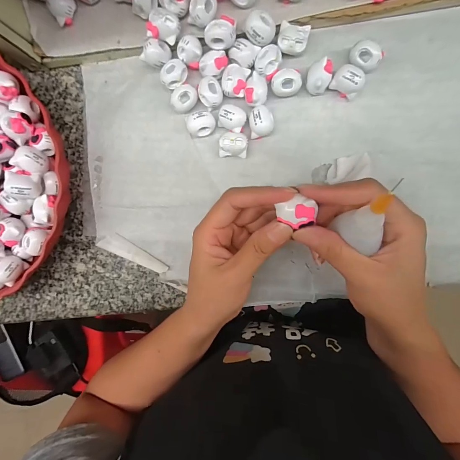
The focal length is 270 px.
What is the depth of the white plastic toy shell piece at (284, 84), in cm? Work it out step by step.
Edges: (270, 83), (302, 83)
Actual span ≈ 2.8 cm
Span in pixels = 302 - 270 = 32 px
Depth = focal length × actual span / span in pixels = 270 × 2.8 / 32 = 23.6 cm
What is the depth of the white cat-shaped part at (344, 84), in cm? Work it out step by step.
Edges: (357, 67), (340, 96)
Actual span ≈ 2.8 cm
Span in pixels = √((357 - 340)² + (96 - 67)²) = 34 px
Depth = focal length × actual span / span in pixels = 270 × 2.8 / 34 = 22.2 cm
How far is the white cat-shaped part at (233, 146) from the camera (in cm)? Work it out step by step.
Edges: (218, 144), (248, 144)
Actual span ≈ 2.6 cm
Span in pixels = 248 - 218 = 30 px
Depth = focal length × actual span / span in pixels = 270 × 2.6 / 30 = 23.4 cm
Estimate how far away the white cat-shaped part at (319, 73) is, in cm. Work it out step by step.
Edges: (324, 57), (316, 95)
Actual span ≈ 3.3 cm
Span in pixels = √((324 - 316)² + (95 - 57)²) = 39 px
Depth = focal length × actual span / span in pixels = 270 × 3.3 / 39 = 22.8 cm
